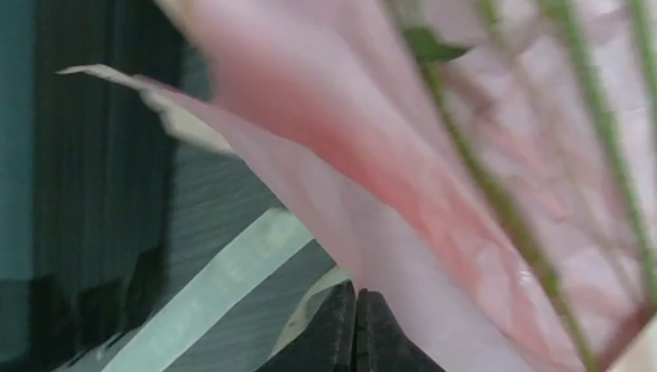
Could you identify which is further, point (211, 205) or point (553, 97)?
point (211, 205)

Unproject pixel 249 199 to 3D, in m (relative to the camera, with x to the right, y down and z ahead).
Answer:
(-0.038, 0.007, 0.278)

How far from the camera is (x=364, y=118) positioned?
0.645ft

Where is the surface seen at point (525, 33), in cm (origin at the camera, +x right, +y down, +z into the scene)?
(8.0, -6.2, 22.8)

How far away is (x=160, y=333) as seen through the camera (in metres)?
0.296

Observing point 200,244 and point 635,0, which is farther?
point 200,244

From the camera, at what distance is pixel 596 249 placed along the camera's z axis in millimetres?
217

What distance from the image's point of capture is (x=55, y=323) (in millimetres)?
219

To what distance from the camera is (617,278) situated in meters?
0.217

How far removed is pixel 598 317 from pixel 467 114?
0.099 m

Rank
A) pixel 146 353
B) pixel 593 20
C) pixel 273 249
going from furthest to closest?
pixel 146 353 > pixel 273 249 > pixel 593 20

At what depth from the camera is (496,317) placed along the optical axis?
20.8 cm

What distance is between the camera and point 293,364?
9.2 cm

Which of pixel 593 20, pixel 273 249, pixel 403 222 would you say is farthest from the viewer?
pixel 273 249

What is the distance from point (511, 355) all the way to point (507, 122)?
3.70 inches

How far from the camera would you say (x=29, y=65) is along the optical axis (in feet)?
0.652

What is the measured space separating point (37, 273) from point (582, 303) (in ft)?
0.685

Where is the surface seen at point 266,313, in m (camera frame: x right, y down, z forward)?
(-0.030, 0.063, 0.277)

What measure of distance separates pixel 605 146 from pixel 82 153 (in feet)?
0.668

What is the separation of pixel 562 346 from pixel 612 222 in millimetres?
53

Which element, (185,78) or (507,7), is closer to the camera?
(507,7)

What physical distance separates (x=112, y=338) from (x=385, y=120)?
16.5cm

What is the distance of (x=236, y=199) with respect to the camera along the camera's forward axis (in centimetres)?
28.0
